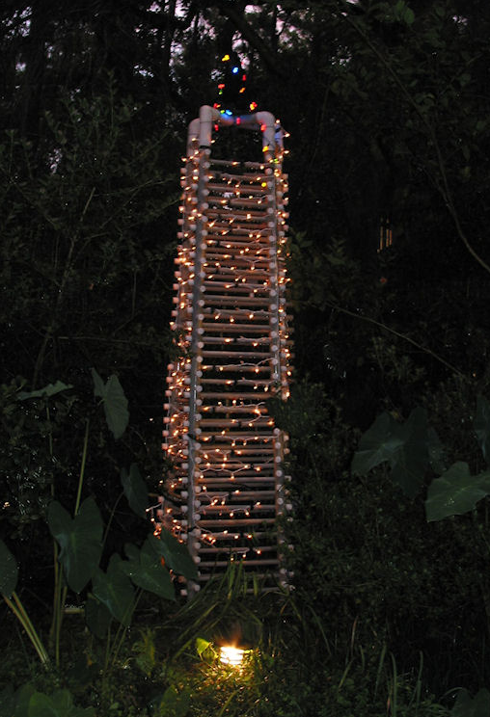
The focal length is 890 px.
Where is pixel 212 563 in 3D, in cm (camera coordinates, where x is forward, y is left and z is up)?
(557, 20, -128)

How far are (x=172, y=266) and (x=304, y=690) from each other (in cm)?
595

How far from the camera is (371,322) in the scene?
718cm

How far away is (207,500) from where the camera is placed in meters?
6.41

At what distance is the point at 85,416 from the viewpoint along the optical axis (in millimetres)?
4943

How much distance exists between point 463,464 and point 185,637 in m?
2.04

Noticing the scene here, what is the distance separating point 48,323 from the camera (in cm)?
493

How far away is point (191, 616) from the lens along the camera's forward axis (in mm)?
5066

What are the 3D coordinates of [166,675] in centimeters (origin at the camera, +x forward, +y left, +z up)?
(373, 33, -133)

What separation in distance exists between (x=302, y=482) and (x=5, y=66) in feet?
17.7

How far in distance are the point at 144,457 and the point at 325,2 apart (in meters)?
2.82

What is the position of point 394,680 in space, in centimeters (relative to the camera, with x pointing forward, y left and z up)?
(356, -60, -129)

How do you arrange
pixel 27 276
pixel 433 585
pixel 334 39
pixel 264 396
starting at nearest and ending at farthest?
1. pixel 433 585
2. pixel 27 276
3. pixel 264 396
4. pixel 334 39

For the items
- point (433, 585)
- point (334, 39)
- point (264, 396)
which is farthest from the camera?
point (334, 39)

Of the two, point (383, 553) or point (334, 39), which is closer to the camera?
point (383, 553)

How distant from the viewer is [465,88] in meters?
6.56

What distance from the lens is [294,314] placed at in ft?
31.2

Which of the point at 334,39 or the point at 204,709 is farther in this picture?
the point at 334,39

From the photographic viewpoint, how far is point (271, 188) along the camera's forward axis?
235 inches

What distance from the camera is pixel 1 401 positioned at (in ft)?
14.0

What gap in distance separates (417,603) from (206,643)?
102 cm

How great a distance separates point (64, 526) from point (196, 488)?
216cm
